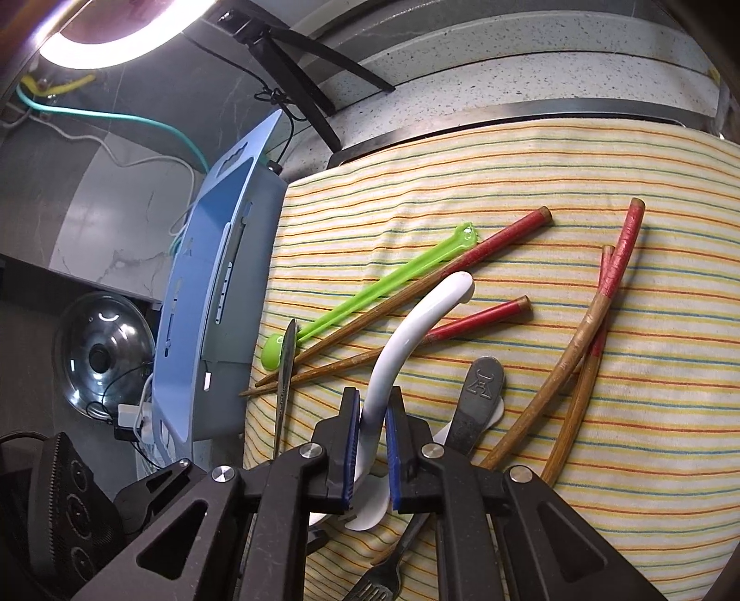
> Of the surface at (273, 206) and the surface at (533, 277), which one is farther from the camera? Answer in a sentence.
That's the surface at (273, 206).
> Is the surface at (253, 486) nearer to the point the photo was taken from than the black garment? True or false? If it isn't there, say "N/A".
N/A
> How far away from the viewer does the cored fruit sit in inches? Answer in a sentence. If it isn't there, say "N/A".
N/A
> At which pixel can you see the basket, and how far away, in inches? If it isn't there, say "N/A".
(208, 301), 7.3 in
